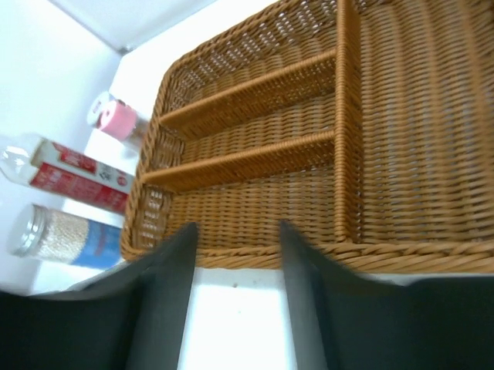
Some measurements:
left or right for the red label near (52, 179)
=> left
Depth to the red label near (52, 179), please.
=> 36.7 cm
